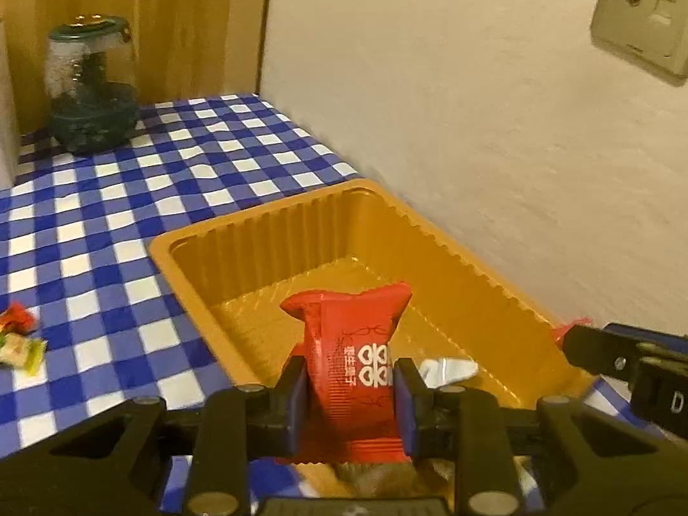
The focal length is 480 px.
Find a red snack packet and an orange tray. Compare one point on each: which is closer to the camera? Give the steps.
Red snack packet: at (350, 422), depth: about 13.9 cm
Orange tray: at (343, 237), depth: about 43.9 cm
Compare the depths: 13.9 < 43.9
Closer: red snack packet
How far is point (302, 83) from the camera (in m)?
0.65
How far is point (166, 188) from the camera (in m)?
0.50
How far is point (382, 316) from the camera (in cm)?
15.3
